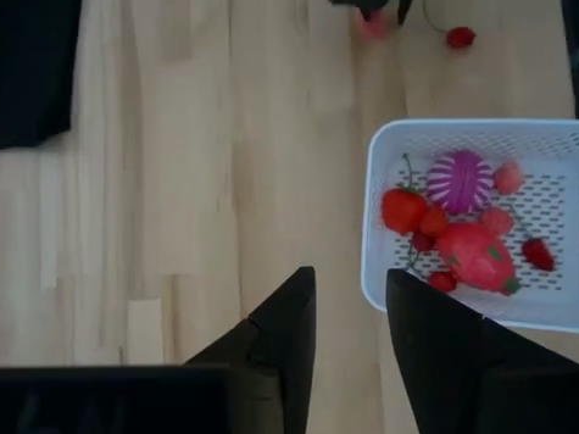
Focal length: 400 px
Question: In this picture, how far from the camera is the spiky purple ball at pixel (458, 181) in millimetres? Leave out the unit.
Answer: 327

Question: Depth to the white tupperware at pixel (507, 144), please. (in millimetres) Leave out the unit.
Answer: 317

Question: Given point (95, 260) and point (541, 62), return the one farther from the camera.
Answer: point (95, 260)

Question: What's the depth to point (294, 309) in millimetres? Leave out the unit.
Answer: 79

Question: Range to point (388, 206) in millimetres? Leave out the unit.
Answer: 355

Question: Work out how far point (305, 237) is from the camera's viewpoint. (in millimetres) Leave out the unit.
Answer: 405

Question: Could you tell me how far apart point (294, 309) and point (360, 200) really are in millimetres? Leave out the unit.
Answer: 324

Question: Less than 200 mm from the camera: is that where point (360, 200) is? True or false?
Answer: False.

